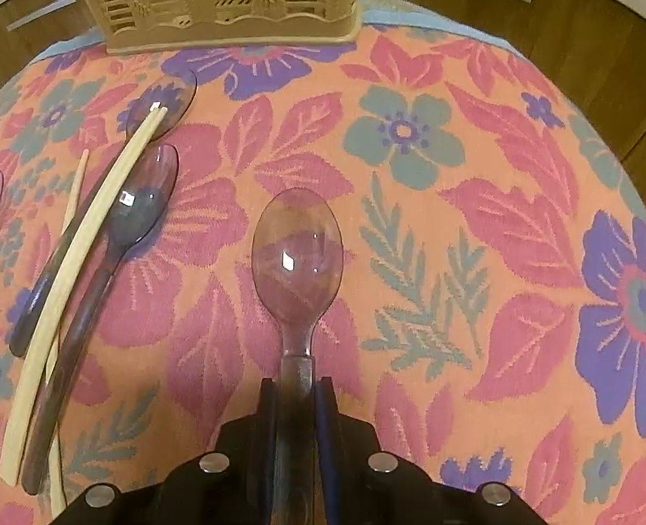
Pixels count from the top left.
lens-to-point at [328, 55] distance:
200 millimetres
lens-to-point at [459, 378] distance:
127 millimetres
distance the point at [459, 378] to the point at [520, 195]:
95 millimetres
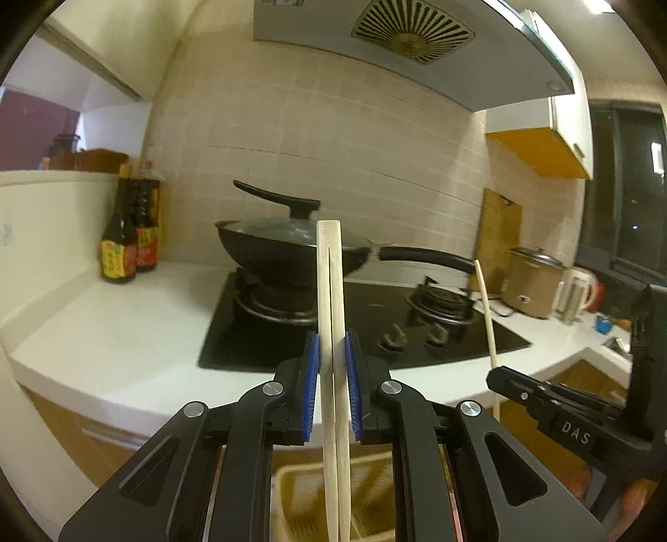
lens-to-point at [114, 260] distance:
419 millimetres
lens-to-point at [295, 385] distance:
82 millimetres
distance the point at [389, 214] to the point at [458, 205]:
323 millimetres
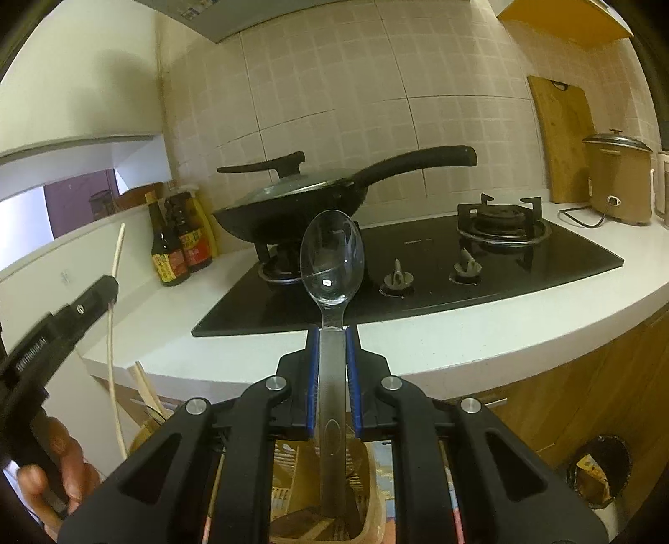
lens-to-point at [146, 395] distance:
156 millimetres
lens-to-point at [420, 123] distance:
629 millimetres
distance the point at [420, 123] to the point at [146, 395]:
826 millimetres
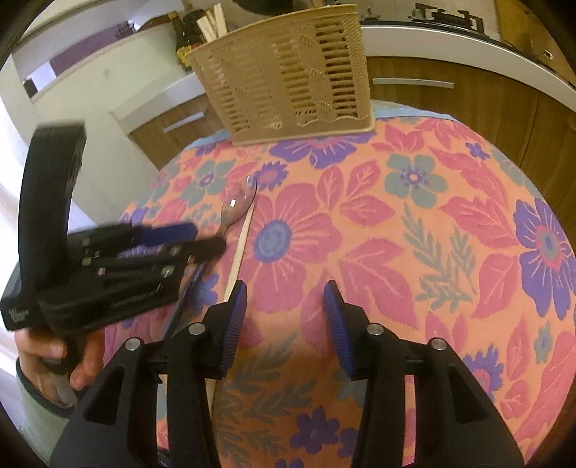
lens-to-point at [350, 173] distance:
191 millimetres
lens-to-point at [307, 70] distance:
170 millimetres
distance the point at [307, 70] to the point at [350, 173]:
112 millimetres
